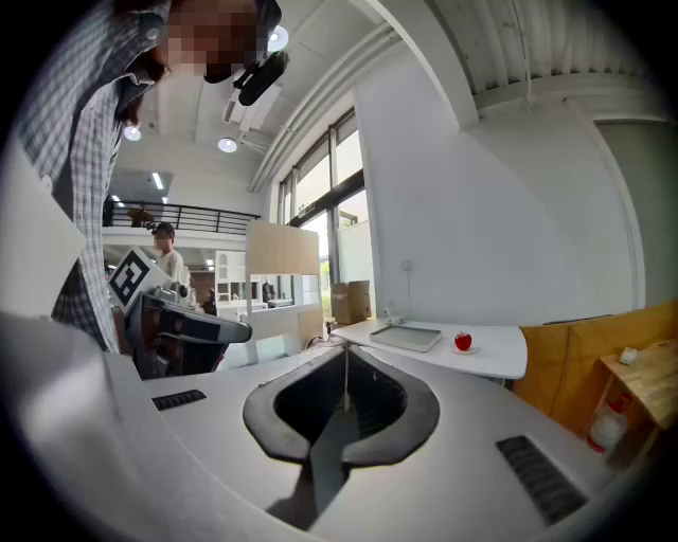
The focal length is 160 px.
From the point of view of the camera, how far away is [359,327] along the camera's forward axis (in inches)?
48.61

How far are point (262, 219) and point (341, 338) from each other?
5.44m

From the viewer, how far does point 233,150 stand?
3.45 meters

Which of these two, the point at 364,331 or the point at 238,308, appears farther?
the point at 238,308

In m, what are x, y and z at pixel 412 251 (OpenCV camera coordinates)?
(0.617, -0.174, 1.391)

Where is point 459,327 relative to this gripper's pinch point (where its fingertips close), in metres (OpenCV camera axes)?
(0.783, 0.336, 0.812)

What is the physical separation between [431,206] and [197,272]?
5340 millimetres

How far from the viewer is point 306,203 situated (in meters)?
3.51

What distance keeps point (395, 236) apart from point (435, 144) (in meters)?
1.00

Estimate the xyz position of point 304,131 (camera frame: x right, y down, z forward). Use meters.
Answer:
(-0.975, -3.345, 3.072)

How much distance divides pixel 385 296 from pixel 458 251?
81.1 centimetres

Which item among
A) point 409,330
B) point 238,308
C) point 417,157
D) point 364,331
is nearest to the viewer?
point 409,330

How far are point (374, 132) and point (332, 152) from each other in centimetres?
138.1

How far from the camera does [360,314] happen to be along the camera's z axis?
1.64 m

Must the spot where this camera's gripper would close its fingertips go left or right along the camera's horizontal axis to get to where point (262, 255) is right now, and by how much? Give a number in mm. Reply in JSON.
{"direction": "left", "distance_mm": 974}

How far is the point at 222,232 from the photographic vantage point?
14.056 ft

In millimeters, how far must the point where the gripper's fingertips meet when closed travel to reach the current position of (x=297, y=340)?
2230

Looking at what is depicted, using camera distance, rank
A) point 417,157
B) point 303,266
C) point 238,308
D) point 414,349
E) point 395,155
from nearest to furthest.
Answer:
point 414,349, point 417,157, point 395,155, point 303,266, point 238,308

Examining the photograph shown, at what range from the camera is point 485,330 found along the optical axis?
2.454 feet

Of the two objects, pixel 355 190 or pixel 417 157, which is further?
pixel 355 190

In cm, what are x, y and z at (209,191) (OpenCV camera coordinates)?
(-438.8, -257.1, 392.5)

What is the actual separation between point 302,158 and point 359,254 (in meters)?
3.59

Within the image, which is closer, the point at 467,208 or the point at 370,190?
the point at 467,208

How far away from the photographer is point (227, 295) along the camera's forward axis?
116.04 inches

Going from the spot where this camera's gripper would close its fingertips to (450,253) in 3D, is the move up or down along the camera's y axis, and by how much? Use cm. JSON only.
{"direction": "up", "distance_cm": 18.9}

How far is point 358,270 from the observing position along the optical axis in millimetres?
2300

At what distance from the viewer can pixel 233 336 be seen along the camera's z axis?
15.1 centimetres
